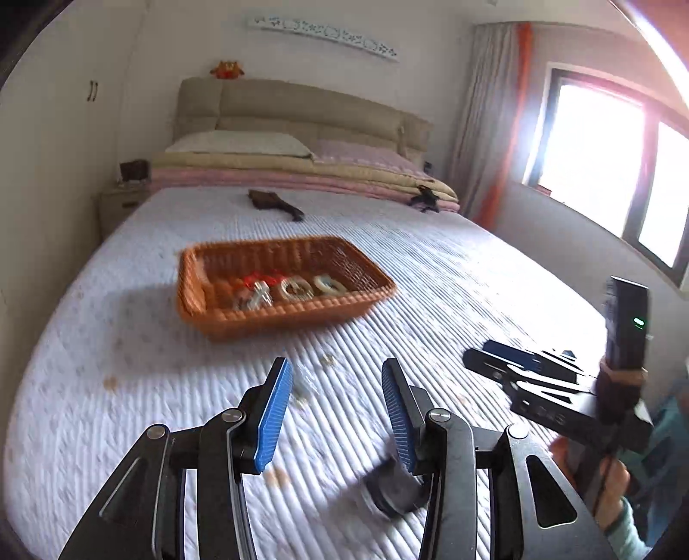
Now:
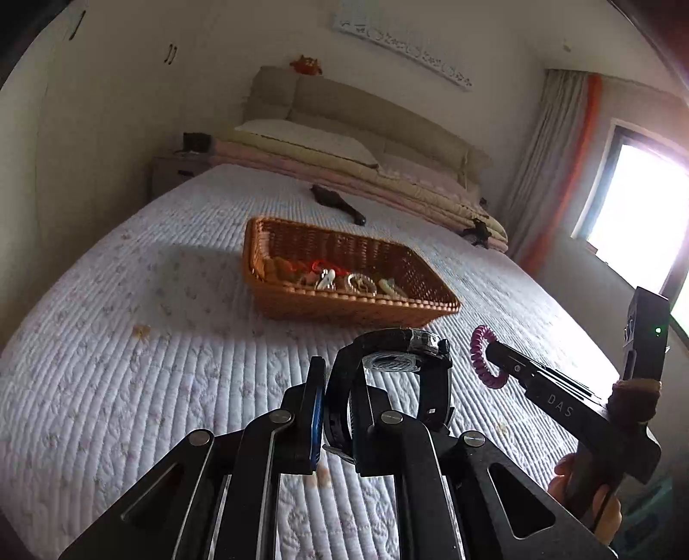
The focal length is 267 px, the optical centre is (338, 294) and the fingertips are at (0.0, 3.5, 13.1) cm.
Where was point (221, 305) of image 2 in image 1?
[172, 342]
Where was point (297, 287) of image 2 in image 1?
[228, 314]
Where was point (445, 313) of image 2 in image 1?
[380, 299]
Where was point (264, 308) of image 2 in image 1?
[208, 335]
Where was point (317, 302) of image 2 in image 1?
[251, 321]
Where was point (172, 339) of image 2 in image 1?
[137, 384]
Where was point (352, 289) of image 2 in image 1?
[288, 296]
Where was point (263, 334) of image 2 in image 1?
[211, 360]
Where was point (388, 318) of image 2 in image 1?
[324, 317]
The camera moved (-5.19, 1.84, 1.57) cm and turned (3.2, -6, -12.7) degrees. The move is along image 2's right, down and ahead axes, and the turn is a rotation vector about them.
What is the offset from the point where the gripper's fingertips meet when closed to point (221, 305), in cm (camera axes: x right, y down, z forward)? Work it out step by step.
In image 1: (172, 342)
Lens distortion: too large to triangulate
Estimated depth ≈ 28.1 cm
Right of the camera ≈ -13.2 cm
Down from the camera ≈ 1.2 cm
Offset = (right, down, depth) - fingertips = (-13.2, 1.2, 28.1) - (0.0, 3.5, 13.1) = (-13.2, -2.3, 15.0) cm
Between the fingers? no
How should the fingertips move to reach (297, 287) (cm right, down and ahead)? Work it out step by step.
In image 1: (228, 314)
Lens distortion: too large to triangulate
Estimated depth ≈ 25.1 cm
Right of the camera = (x - centre x) × depth / focal length = (297 - 338) × 25.1 / 267 = -3.9 cm
Down from the camera = (y - centre y) × depth / focal length = (287 - 294) × 25.1 / 267 = -0.7 cm
Offset = (right, down, depth) - fingertips = (-3.9, -0.7, 25.1) - (0.0, 3.5, 13.1) = (-3.9, -4.2, 12.0) cm
Between the fingers? no
